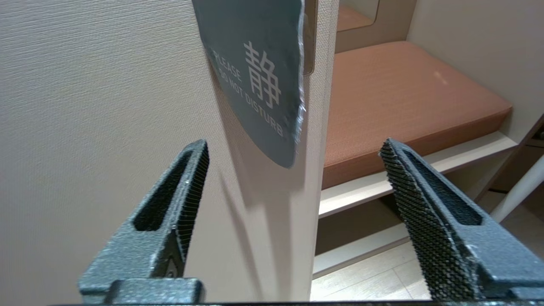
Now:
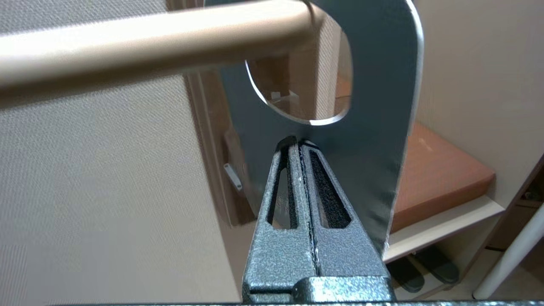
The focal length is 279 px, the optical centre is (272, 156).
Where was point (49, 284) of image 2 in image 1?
[47, 154]
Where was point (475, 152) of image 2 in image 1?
[493, 85]
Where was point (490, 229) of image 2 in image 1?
[498, 167]
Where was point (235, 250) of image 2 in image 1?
[234, 140]
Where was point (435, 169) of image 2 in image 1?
[448, 102]
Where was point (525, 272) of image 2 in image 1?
[528, 212]
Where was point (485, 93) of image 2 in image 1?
[513, 15]
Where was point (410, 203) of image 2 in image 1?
[418, 134]
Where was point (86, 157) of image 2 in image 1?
out of view
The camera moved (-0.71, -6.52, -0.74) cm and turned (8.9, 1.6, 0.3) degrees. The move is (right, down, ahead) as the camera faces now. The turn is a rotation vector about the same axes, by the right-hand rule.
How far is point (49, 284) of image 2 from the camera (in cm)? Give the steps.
Match in image 1: (47, 154)
Lens distortion: small
With the camera's turn undone = (47, 154) rotated by (-8.9, -1.6, -0.3) degrees = (31, 199)
Shift in y = 199 − 284 = -85 px
Pixels from centre = 199 − 156 = 43 px
Depth = (focal length × move down − pixels from centre × move ahead) / shift = (279 × (-6.52) − 43 × (-0.74)) / (-85) = (-1819.08 − (-31.82)) / (-85) = -1787.26 / (-85) = 21.0 cm
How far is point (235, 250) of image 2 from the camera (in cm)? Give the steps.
Match in image 1: (234, 140)
Lens distortion: small
With the camera's turn undone = (234, 140) rotated by (-8.9, -1.6, -0.3) degrees = (226, 184)
Shift in y = 184 − 250 = -66 px
Pixels from centre = 184 − 156 = 28 px
Depth = (focal length × move down − pixels from centre × move ahead) / shift = (279 × (-6.52) − 28 × (-0.74)) / (-66) = (-1819.08 − (-20.72)) / (-66) = -1798.36 / (-66) = 27.2 cm
